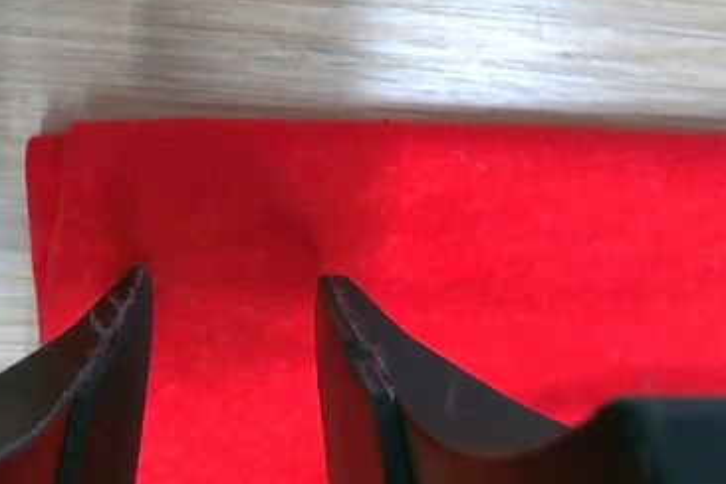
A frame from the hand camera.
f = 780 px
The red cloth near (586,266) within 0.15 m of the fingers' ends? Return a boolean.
true
